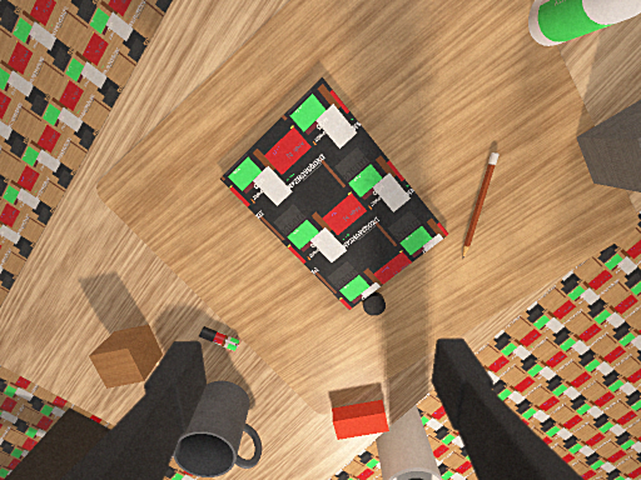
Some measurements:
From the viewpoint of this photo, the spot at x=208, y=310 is 42 centimeters away.
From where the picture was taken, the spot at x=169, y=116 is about 34 centimeters away.
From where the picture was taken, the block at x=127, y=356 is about 38 centimeters away.
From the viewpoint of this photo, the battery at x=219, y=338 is 41 centimeters away.
